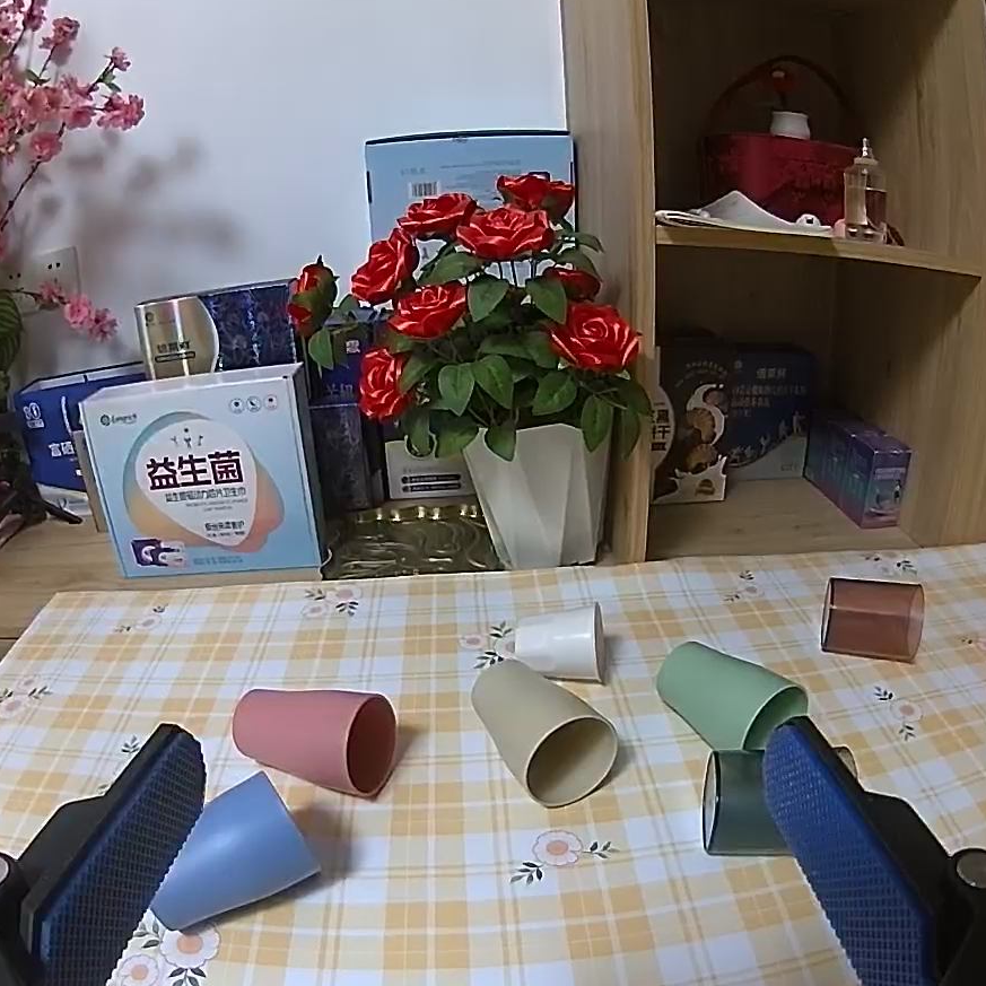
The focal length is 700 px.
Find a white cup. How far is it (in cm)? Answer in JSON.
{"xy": [563, 644], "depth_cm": 53.8}
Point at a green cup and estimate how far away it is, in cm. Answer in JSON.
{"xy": [732, 700], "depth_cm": 44.3}
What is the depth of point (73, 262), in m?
0.908
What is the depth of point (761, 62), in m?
0.779
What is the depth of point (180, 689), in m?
0.567
